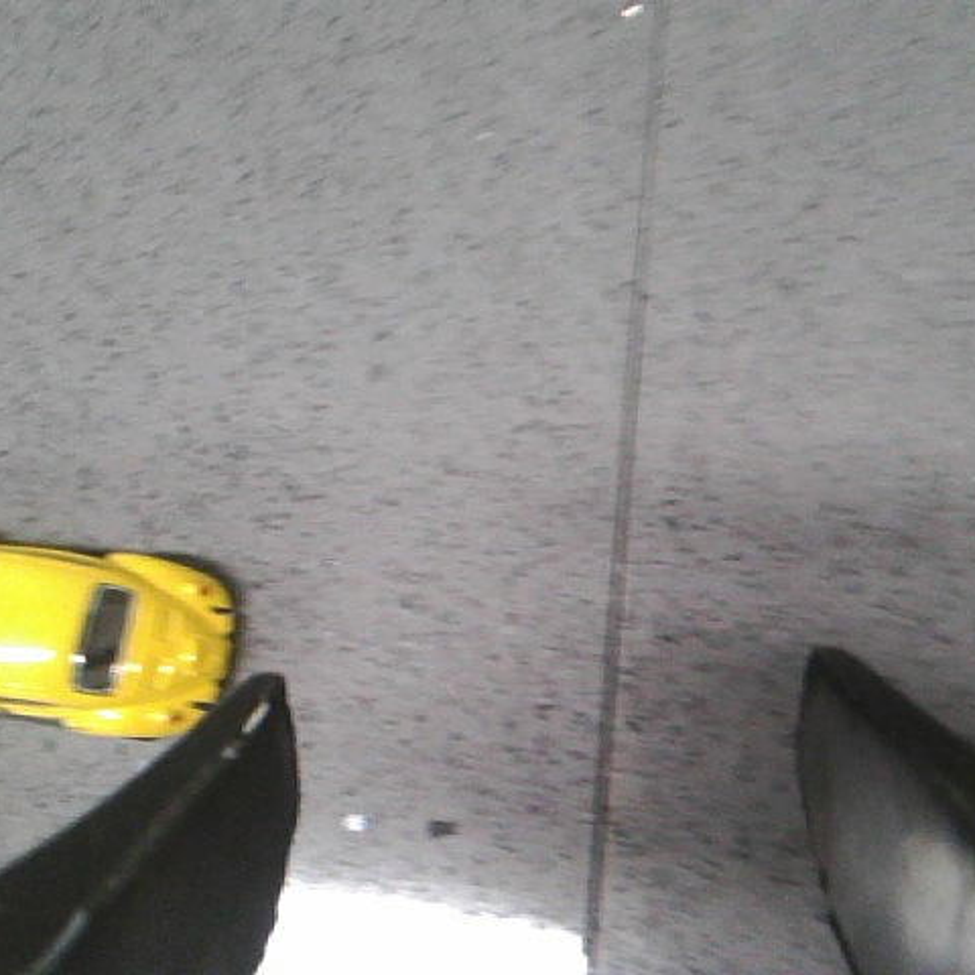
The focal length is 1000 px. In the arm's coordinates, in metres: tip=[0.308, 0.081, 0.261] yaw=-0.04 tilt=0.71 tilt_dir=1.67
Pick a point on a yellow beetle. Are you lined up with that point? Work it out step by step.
Yellow beetle: at (104, 644)
Where the gripper would land if it went straight down: (634, 781)
Error right in the image ≈ -0.127 m
Error up in the image ≈ 0.035 m
Image right, in the arm's axes = (cos(yaw), sin(yaw)) = (cos(-0.04), sin(-0.04)) = (0.999, -0.040)
Image up, in the arm's axes = (-sin(yaw), cos(yaw)) = (0.040, 0.999)
Move = error right × image right + error up × image up = -0.127 × (0.999, -0.040) + 0.035 × (0.040, 0.999) = (-0.125, 0.040) m
New position = tip + move = (0.308, 0.081) + (-0.125, 0.040) = (0.183, 0.121) m
Distance to move = √((-0.125)² + 0.040²) = 0.131 m
Lined up (within 0.02 m)? 0.131 ≥ 0.02, so no
